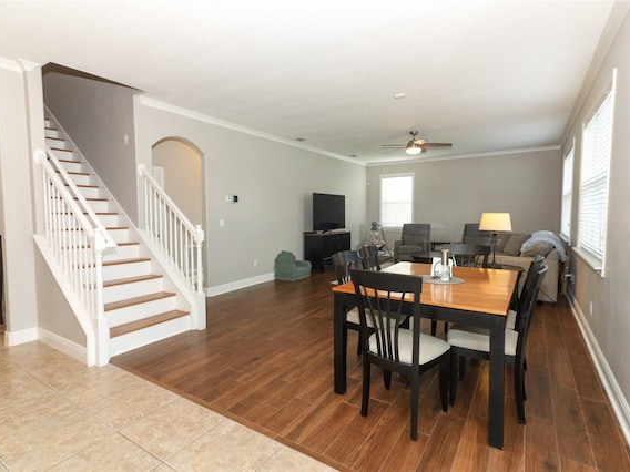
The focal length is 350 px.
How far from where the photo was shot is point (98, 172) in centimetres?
492

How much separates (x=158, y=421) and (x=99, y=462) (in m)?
0.39

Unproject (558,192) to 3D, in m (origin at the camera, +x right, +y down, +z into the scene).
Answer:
(5.30, -0.95, 7.65)

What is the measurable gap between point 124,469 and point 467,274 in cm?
278

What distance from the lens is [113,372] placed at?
9.23 feet

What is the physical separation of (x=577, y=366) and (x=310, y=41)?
11.5 feet

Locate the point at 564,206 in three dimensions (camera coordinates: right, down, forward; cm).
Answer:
(487, -57, 687)

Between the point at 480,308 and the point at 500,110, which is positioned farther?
the point at 500,110

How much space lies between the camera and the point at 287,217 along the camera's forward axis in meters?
6.97

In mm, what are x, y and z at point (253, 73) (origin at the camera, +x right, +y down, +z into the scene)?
(-626, -1642, 3480)

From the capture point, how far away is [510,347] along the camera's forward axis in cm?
215

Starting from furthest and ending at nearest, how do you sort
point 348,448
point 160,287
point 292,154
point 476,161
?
point 476,161, point 292,154, point 160,287, point 348,448

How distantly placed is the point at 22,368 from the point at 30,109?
2438mm

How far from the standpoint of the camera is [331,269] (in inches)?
302

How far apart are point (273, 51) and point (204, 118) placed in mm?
2454

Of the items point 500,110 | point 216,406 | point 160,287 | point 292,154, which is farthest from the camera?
point 292,154

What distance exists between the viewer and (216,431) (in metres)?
2.08

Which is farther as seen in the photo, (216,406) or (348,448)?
(216,406)

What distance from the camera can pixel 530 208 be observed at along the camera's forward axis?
796cm

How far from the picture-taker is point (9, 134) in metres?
3.26

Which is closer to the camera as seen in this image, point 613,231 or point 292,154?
point 613,231

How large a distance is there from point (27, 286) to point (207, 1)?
10.5ft

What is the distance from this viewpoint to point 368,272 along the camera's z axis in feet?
6.56
